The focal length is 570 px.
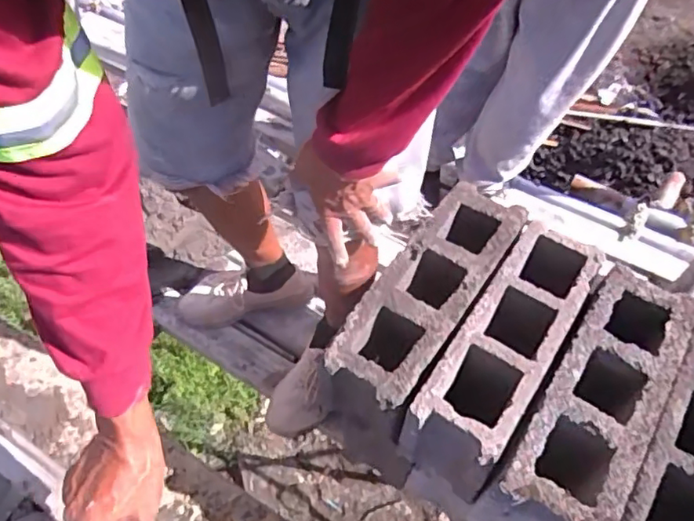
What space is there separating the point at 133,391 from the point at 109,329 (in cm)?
7.1

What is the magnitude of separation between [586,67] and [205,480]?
1.10 metres

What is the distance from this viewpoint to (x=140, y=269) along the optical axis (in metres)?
0.47

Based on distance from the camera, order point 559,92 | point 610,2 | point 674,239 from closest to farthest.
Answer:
point 610,2 < point 559,92 < point 674,239

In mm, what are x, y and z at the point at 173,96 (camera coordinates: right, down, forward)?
(-212, -199, 689)

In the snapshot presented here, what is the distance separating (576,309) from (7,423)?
118.7cm

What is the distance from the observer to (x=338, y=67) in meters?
0.55

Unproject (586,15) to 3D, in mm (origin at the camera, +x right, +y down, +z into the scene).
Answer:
(373, -383, 913)

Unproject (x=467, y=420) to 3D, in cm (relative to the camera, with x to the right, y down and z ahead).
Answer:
(15.8, 21.1, 76.0)

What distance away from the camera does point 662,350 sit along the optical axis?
84.5 cm

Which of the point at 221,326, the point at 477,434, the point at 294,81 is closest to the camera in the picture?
the point at 294,81

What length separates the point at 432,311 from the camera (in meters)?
0.85

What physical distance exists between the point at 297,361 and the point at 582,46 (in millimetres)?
803

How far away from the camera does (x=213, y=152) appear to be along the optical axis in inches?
30.56

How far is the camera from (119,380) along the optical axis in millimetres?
481

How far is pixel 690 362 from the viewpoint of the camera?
0.83 m

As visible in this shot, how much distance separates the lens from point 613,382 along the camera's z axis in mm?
812

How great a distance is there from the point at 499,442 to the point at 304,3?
574 mm

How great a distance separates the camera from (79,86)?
0.38m

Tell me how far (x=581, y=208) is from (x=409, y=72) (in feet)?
4.14

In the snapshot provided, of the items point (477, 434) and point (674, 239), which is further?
point (674, 239)

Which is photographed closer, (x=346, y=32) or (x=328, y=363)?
(x=346, y=32)

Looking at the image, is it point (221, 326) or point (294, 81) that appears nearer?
point (294, 81)
